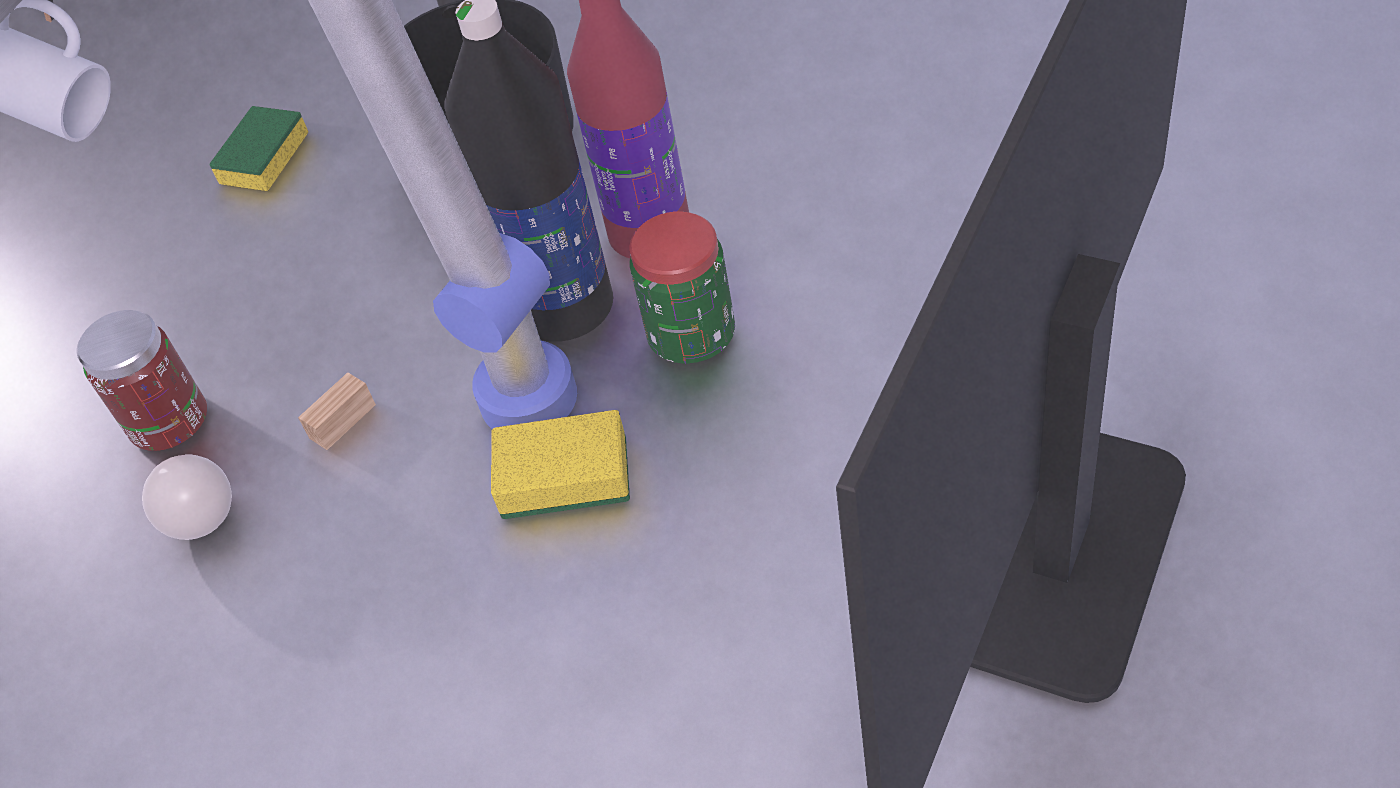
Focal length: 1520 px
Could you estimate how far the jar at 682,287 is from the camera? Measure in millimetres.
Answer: 1183
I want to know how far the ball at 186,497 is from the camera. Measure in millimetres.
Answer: 1161
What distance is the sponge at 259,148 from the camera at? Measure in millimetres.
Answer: 1464
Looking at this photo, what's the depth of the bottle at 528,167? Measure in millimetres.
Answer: 1141
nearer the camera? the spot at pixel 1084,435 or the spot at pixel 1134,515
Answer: spot at pixel 1084,435
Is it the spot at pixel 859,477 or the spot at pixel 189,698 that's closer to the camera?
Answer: spot at pixel 859,477
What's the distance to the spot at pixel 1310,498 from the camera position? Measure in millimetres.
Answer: 1098
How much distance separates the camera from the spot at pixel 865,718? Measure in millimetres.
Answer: 718
